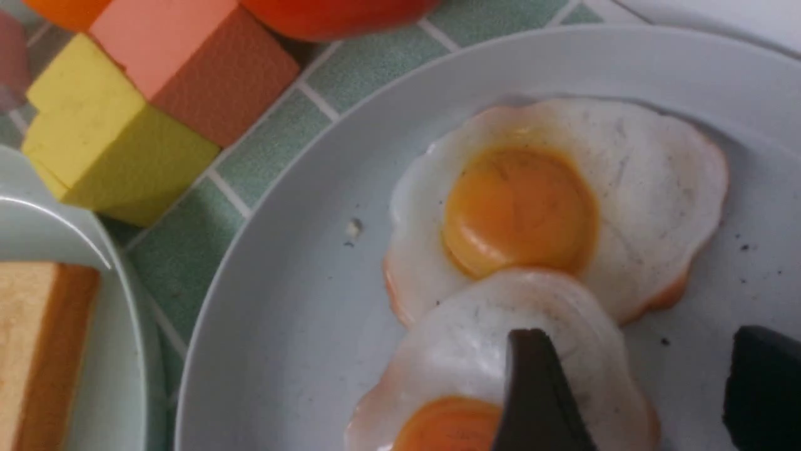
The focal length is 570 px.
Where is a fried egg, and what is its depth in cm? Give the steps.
Position in the image: (574, 185)
Endpoints: (390, 213), (721, 209)
Size in the image = sqrt((721 - 390)^2 + (213 - 209)^2) = 331 px
True size: about 8.7 cm
Distance from the camera = focal length * true size / size in the image = 570 * 8.7 / 331 = 15.0 cm
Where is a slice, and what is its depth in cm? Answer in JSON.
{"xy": [48, 290], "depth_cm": 16.6}
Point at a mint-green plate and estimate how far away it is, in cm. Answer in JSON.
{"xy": [51, 230], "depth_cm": 18.5}
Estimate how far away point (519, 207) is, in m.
0.147
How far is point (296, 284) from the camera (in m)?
0.166
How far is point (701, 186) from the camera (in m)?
0.149
